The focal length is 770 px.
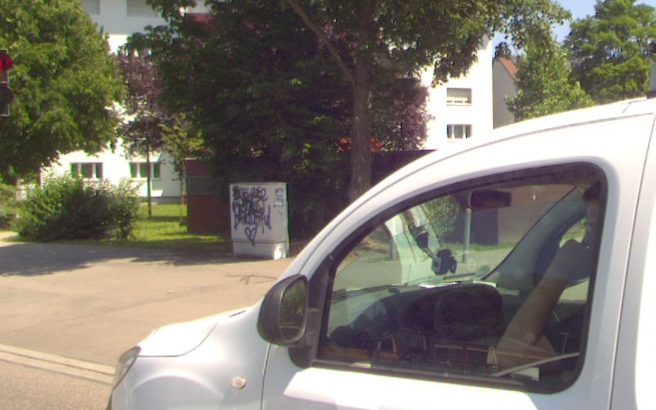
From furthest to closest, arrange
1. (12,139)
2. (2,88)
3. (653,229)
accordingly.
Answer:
(12,139) → (2,88) → (653,229)

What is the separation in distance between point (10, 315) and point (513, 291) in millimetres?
7955

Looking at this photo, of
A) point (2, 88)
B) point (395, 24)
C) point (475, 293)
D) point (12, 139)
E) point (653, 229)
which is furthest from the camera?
point (12, 139)

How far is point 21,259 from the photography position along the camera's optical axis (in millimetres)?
16067

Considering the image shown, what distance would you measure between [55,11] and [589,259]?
32386 mm

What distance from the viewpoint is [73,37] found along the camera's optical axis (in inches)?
1277

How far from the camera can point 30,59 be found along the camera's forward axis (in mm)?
30675

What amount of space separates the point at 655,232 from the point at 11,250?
18392 millimetres

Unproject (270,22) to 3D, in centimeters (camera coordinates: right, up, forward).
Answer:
(-119, 393, 1765)

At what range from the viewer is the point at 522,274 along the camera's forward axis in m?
3.49

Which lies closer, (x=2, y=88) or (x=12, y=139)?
(x=2, y=88)

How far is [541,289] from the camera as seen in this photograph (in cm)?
344

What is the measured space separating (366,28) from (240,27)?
3208mm

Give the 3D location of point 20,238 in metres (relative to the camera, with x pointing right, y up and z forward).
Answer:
(-7.86, -0.82, 22.11)

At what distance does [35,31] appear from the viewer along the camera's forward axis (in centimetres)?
3117

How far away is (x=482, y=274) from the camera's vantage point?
142 inches

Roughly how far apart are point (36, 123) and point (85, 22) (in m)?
4.53

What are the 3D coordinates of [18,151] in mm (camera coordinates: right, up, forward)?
(-11392, 1979, 31732)

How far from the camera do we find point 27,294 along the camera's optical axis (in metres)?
11.4

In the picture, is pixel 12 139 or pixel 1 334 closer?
pixel 1 334

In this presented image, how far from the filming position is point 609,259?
195 centimetres

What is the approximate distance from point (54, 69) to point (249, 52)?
17.9 metres
